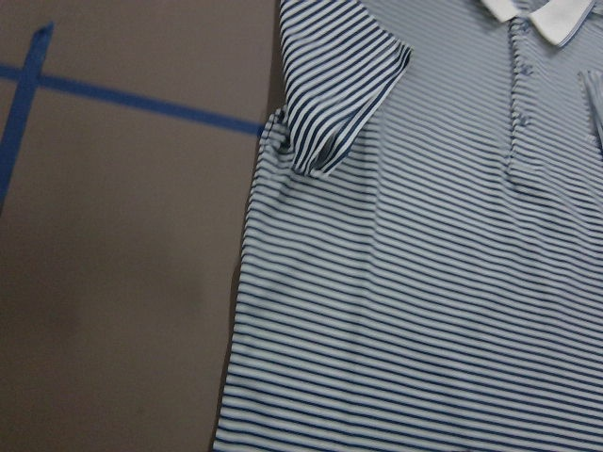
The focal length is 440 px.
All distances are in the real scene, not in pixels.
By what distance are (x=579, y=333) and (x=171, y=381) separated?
1.062 ft

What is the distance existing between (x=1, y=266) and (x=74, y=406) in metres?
0.086

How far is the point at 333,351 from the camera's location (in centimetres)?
28.3

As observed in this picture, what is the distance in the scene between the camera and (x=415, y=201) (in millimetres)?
338

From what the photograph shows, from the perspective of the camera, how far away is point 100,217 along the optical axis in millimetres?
258

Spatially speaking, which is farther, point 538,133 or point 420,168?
point 538,133

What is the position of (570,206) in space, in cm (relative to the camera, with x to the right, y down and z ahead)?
(24.1, -2.0, 39.2)

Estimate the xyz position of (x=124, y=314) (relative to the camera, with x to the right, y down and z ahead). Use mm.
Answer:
(-101, 50, 251)

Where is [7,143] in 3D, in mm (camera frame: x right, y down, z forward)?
(-169, -49, 251)

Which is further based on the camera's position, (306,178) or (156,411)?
(306,178)

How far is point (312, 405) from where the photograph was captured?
270mm

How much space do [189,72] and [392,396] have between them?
0.839ft

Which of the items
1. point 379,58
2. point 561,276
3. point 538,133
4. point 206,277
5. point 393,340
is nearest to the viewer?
point 206,277

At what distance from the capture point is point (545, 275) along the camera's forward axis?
14.37 inches

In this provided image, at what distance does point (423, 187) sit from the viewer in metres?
0.344

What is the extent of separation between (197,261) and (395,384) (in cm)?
15.4

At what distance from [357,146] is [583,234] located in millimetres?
231

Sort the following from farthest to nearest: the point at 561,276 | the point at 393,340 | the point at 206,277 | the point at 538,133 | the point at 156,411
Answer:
the point at 538,133, the point at 561,276, the point at 393,340, the point at 206,277, the point at 156,411

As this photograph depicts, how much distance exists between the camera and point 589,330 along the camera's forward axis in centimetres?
36.5

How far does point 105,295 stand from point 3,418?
0.251 ft

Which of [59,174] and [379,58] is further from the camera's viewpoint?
[379,58]

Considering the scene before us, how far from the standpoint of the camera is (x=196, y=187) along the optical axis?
0.922 ft

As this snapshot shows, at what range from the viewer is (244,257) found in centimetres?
27.8
